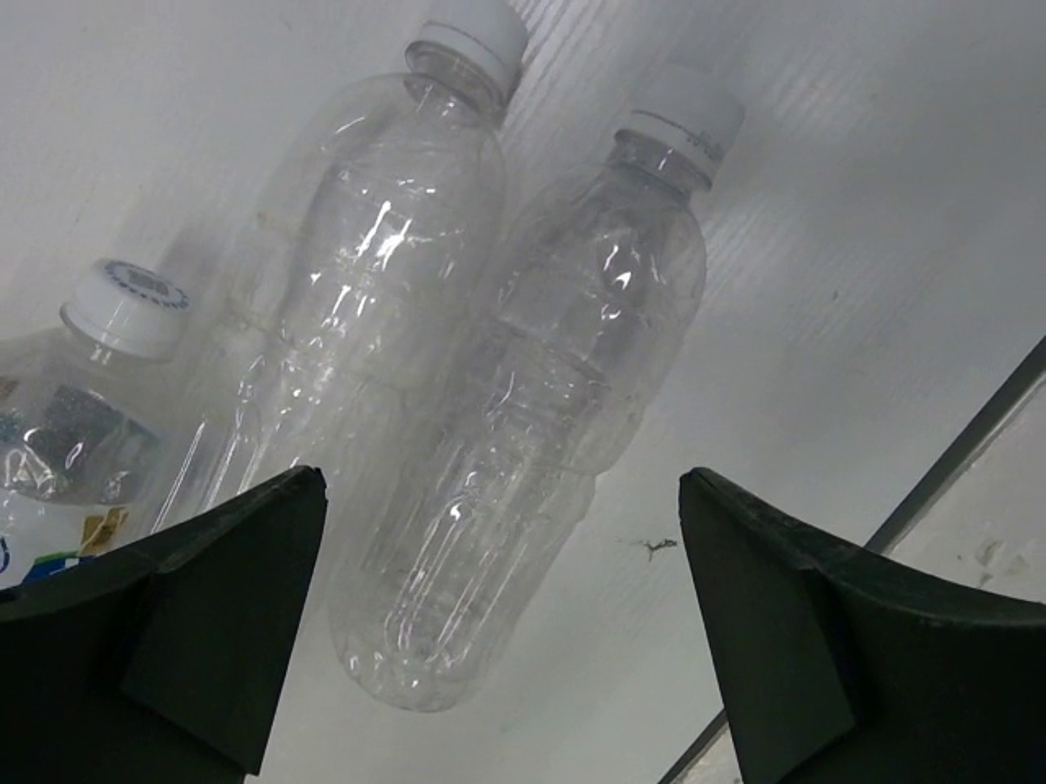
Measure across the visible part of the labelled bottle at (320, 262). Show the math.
True span ~ 8.0 cm
Opposite edges: (240, 234), (464, 312)
Span in the image = sqrt((464 - 240)**2 + (312 - 234)**2) = 237 px
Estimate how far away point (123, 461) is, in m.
0.189
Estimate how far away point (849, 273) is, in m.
0.231
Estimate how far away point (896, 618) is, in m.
0.064
